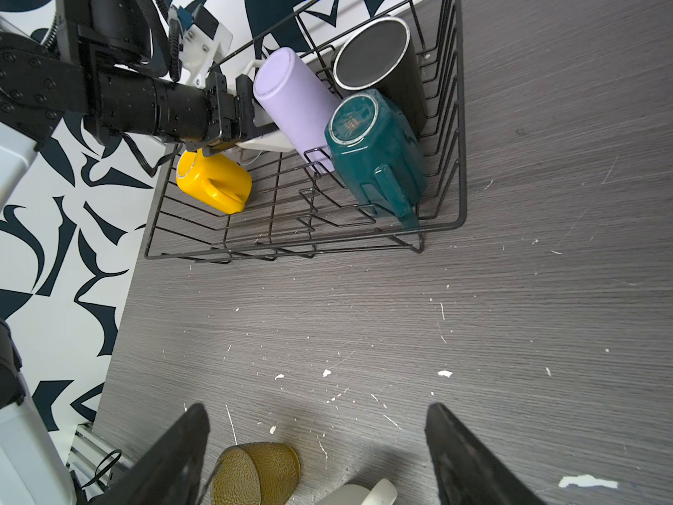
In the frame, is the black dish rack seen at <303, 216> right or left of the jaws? left
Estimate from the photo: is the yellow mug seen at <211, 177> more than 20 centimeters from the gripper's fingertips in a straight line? yes
